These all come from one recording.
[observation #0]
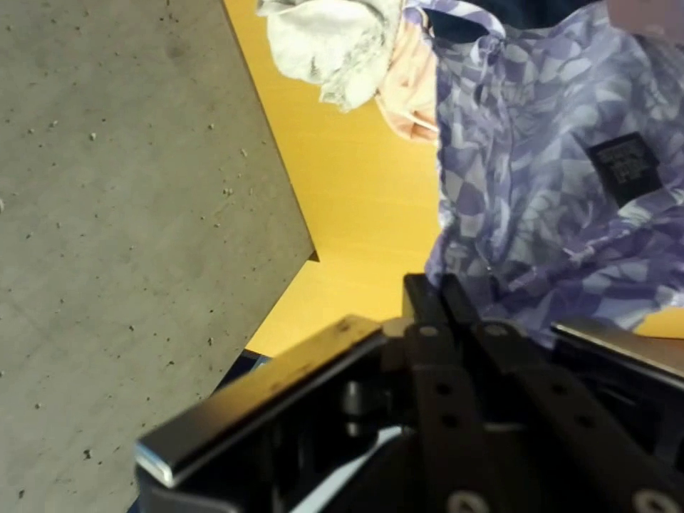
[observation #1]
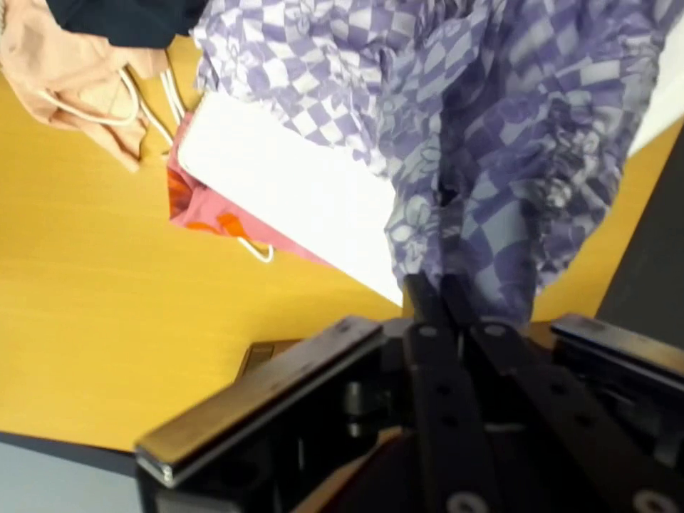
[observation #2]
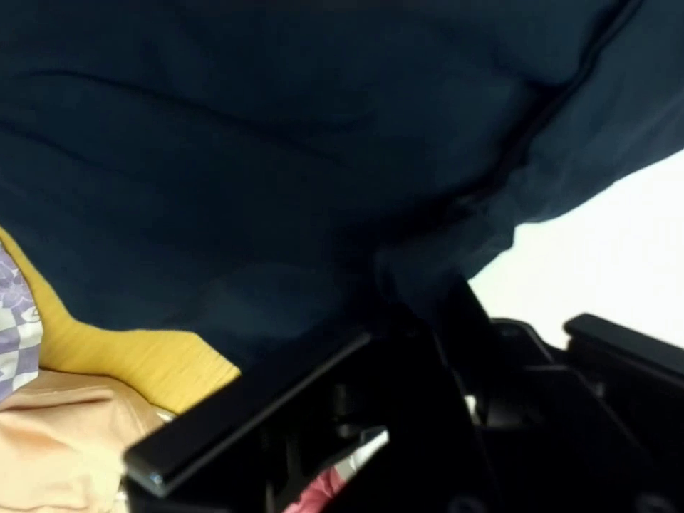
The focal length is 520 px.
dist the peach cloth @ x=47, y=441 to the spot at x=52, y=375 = 0.036 m
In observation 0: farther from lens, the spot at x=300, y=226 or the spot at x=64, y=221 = The spot at x=300, y=226
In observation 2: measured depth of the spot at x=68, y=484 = 0.297 m
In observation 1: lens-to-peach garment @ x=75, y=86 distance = 0.556 m
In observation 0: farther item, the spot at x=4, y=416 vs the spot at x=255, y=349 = The spot at x=255, y=349
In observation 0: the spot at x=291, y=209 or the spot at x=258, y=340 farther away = The spot at x=258, y=340
